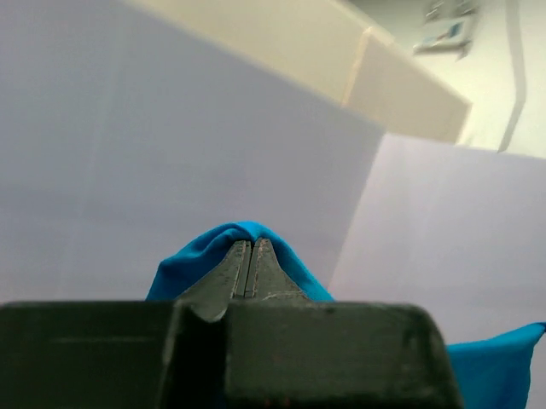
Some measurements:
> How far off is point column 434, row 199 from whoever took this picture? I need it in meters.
0.934
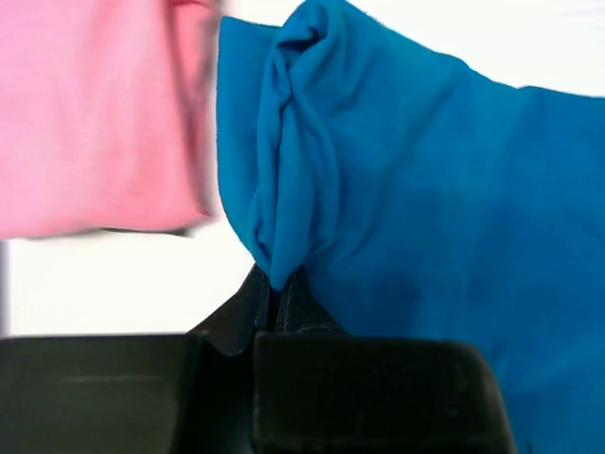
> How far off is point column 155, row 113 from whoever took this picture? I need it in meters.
0.230
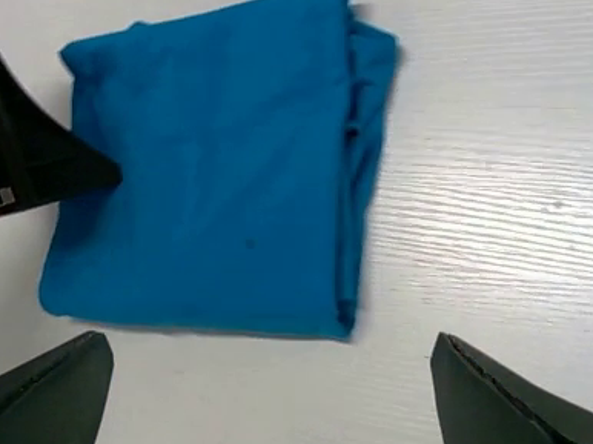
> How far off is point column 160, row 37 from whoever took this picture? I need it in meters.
0.411
